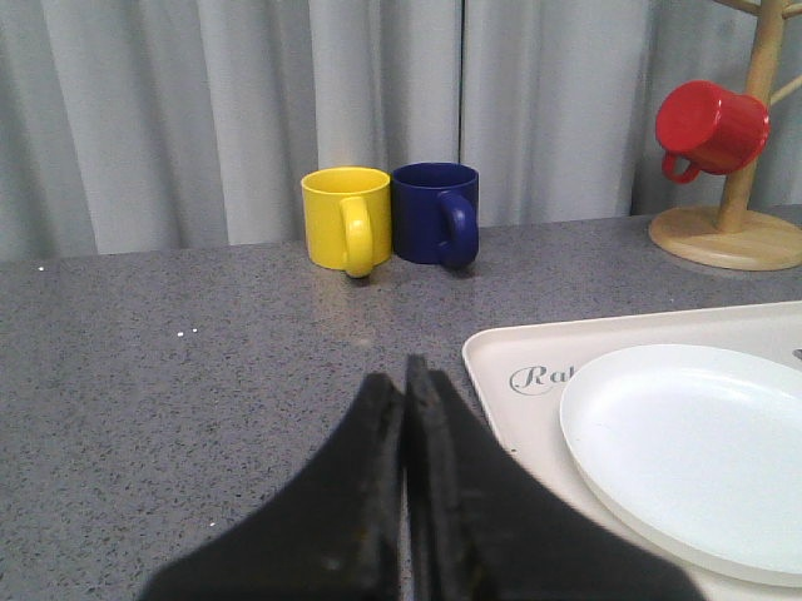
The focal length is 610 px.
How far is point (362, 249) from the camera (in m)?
0.549
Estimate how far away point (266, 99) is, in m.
0.624
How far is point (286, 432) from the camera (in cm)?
39.0
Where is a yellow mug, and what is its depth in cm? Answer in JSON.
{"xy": [346, 199], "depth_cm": 56.7}
